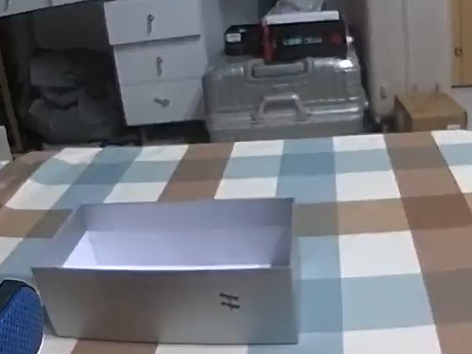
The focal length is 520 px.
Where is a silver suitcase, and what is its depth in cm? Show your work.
Position in the image: (252, 98)
Opposite edges: (205, 101), (364, 92)
Size in the image = √((364 − 205)² + (101 − 92)²) = 159 px
Real size ≈ 47.0 cm
Depth = focal length × real size ÷ size in the image = 520 × 47.0 ÷ 159 = 153.7 cm
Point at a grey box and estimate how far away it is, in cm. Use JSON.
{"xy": [200, 270], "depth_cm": 31.4}
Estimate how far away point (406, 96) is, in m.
1.628
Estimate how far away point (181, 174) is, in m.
0.614
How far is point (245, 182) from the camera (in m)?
0.574
